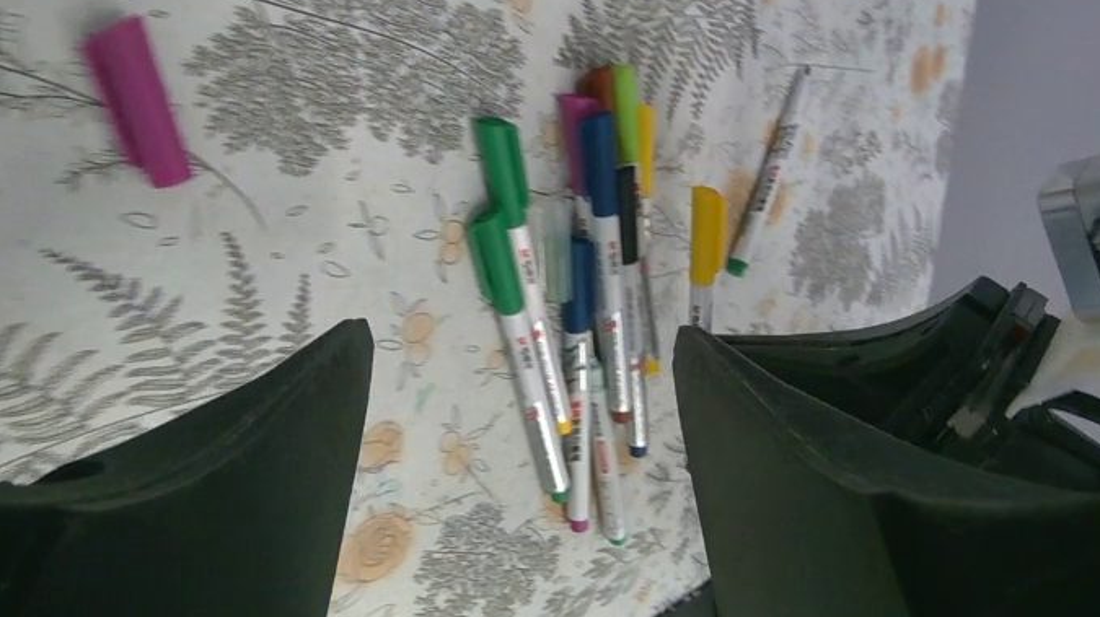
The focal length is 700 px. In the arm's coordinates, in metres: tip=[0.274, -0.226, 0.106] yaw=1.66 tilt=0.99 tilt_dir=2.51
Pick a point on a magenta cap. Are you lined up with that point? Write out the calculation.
Magenta cap: pixel (118, 51)
Going straight down, the gripper lands at: (306, 263)
Offset right in the image ≈ -0.050 m
Offset up in the image ≈ 0.061 m
Image right, in the arm's axes = (cos(yaw), sin(yaw)) = (cos(1.66), sin(1.66)) = (-0.089, 0.996)
Image up, in the arm's axes = (-sin(yaw), cos(yaw)) = (-0.996, -0.089)
Move = offset right × image right + offset up × image up = -0.050 × (-0.089, 0.996) + 0.061 × (-0.996, -0.089) = (-0.056, -0.055) m
Goal = tip + move = (0.274, -0.226) + (-0.056, -0.055) = (0.218, -0.281) m
Distance to move = √((-0.056)² + (-0.055)²) = 0.078 m
Lined up (within 0.02 m)? 0.078 ≥ 0.02, so no
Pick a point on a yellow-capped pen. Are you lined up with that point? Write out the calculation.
Yellow-capped pen: pixel (708, 202)
Going straight down, the gripper lands at: (306, 263)
Offset right in the image ≈ 0.209 m
Offset up in the image ≈ 0.000 m
Image right, in the arm's axes = (cos(yaw), sin(yaw)) = (cos(1.66), sin(1.66)) = (-0.089, 0.996)
Image up, in the arm's axes = (-sin(yaw), cos(yaw)) = (-0.996, -0.089)
Move = offset right × image right + offset up × image up = 0.209 × (-0.089, 0.996) + 0.000 × (-0.996, -0.089) = (-0.019, 0.208) m
Goal = tip + move = (0.274, -0.226) + (-0.019, 0.208) = (0.255, -0.018) m
Distance to move = √((-0.019)² + 0.208²) = 0.209 m
Lined up (within 0.02 m)? 0.209 ≥ 0.02, so no
